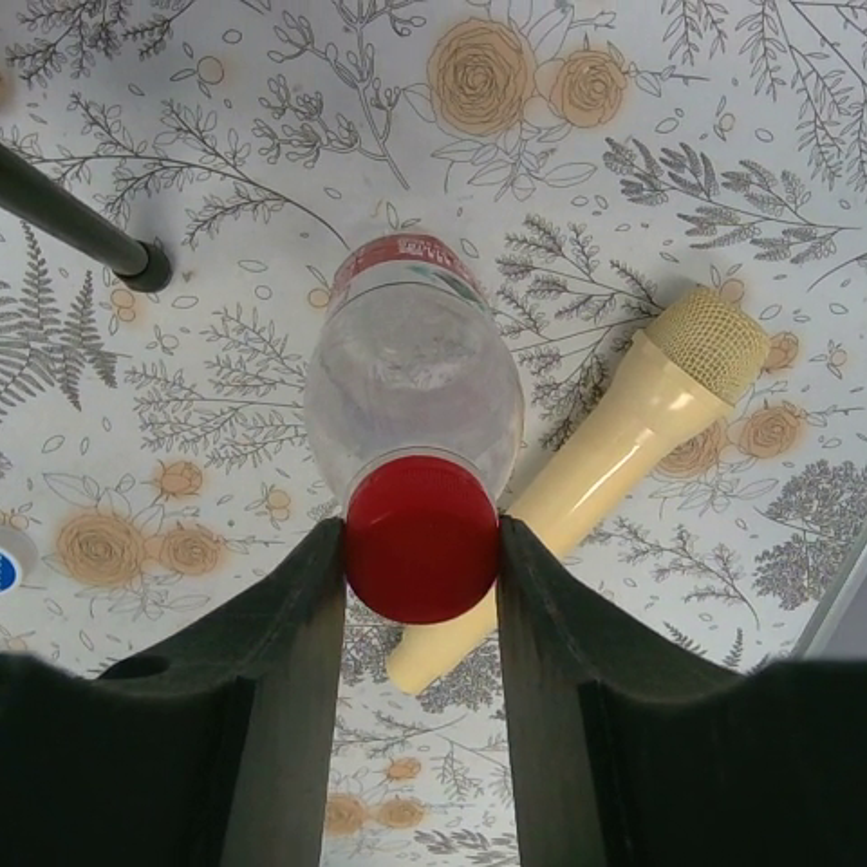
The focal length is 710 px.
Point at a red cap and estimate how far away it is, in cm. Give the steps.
Position in the image: (419, 515)
Endpoints: (421, 456), (421, 624)
Apparent size = 624 - 456 = 168 px
Real size ≈ 3.3 cm
Distance from the camera = focal length * real size / apparent size = 710 * 3.3 / 168 = 13.9 cm
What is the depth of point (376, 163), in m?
0.269
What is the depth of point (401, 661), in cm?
34.8
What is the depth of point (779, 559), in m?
0.366
